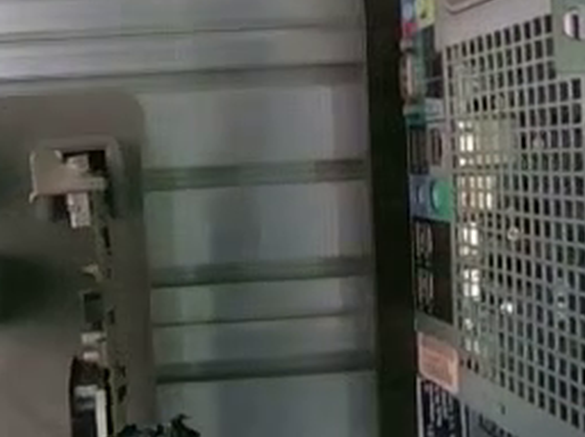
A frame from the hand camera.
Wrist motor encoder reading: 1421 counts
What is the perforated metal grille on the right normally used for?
Letting air through for cooling

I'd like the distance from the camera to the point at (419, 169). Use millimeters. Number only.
354

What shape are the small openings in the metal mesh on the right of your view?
Roughly square

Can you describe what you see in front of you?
I see what looks like the back of a computer case with a metal grille and ports on the right, a ridged grey surface in the middle, and a grey panel with some connectors on the left.

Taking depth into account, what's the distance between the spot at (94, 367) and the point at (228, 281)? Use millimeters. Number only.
94

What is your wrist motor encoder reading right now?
1421 counts

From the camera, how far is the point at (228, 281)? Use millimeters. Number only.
372

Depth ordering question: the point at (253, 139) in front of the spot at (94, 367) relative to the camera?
no

